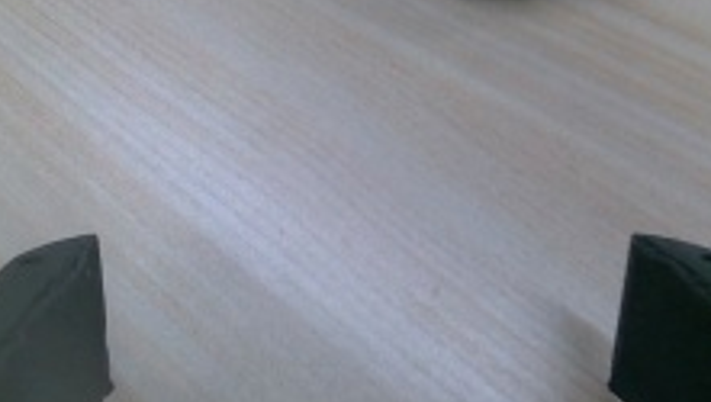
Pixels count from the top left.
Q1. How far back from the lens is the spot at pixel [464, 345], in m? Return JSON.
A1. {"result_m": 0.114}

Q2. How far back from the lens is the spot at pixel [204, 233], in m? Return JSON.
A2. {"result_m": 0.125}

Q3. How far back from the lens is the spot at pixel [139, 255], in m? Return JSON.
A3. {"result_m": 0.123}

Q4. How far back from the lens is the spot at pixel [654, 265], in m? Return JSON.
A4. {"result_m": 0.085}

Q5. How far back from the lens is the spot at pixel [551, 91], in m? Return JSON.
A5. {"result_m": 0.137}

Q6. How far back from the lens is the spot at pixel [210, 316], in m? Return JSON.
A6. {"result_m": 0.117}

